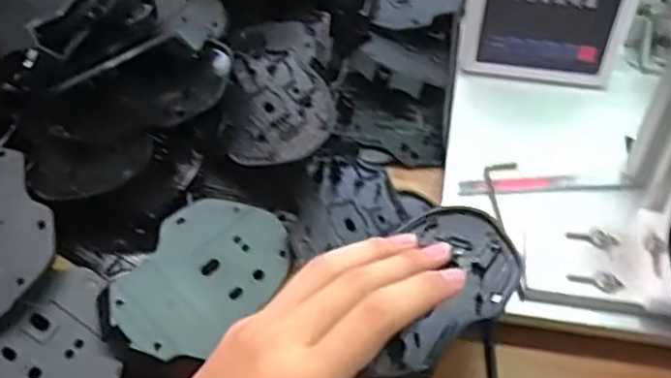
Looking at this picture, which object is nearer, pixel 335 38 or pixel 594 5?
pixel 594 5

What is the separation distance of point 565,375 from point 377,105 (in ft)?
0.741

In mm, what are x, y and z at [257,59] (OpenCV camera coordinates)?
(-54, -90, 473)

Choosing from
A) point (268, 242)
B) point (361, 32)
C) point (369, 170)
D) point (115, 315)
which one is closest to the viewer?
point (115, 315)

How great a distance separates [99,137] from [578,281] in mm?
297

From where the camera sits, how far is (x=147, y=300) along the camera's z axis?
0.362m

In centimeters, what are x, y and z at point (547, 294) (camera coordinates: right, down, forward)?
(11.4, 5.7, 36.1)

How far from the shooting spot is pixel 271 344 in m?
0.284

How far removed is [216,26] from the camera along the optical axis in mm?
481

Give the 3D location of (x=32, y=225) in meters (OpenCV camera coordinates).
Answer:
(-0.168, 0.020, 0.380)

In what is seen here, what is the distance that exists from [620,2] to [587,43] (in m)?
0.034

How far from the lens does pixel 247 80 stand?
46.3cm

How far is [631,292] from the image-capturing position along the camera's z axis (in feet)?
1.153

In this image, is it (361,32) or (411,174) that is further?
(361,32)

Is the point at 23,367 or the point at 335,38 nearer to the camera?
the point at 23,367

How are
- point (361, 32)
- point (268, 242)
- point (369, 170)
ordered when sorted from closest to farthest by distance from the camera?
1. point (268, 242)
2. point (369, 170)
3. point (361, 32)

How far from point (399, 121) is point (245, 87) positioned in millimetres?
112

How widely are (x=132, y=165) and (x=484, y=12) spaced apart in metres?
0.256

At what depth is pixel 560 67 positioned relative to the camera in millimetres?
483

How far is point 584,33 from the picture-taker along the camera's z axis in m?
0.460

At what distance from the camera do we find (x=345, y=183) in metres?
0.438

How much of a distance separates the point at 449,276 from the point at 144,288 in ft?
0.552

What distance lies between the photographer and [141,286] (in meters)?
0.366
